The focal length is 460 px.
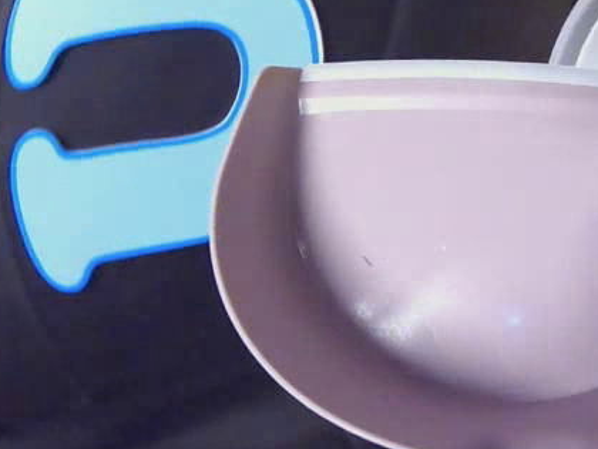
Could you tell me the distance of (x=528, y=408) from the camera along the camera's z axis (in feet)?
0.38

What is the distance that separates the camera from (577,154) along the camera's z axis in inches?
5.40

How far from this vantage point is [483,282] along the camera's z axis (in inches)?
5.63

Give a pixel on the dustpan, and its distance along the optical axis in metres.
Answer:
(483,261), 0.145 metres

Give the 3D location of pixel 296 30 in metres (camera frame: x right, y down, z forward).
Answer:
(-0.016, -0.156, 0.311)

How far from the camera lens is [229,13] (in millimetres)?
296

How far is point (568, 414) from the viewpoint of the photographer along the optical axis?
0.10 meters

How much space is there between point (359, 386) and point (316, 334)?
25 mm

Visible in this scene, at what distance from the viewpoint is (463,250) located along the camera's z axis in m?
0.15

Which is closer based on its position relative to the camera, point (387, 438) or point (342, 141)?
point (387, 438)

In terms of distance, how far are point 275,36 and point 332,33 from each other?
42 mm

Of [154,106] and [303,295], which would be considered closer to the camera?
[303,295]

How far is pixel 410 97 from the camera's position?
16.4cm

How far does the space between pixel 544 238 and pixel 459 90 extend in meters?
0.07

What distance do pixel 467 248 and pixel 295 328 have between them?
0.217 ft

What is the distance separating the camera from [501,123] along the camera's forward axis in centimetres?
15.0

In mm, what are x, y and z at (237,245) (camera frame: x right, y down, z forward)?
(-21, 7, 151)

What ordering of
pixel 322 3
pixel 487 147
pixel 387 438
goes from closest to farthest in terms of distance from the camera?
1. pixel 387 438
2. pixel 487 147
3. pixel 322 3
